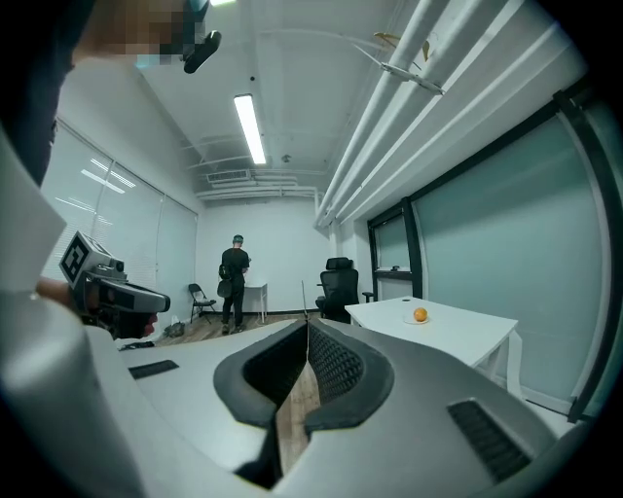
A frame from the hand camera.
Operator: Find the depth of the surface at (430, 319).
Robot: 2.0 feet
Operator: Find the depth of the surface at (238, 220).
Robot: 10.7 feet
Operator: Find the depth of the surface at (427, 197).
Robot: 4.2 feet
